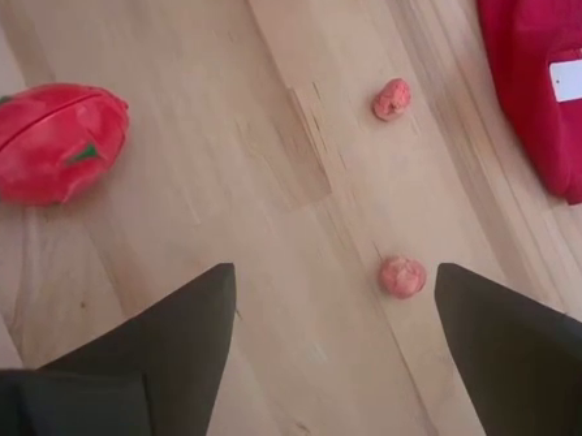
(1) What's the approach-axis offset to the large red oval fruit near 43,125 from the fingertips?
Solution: 7.1 cm.
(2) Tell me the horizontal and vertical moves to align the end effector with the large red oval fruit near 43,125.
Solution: Left by 11.3 cm, then up by 2.7 cm.
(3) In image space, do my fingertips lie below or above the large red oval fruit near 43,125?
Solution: Below.
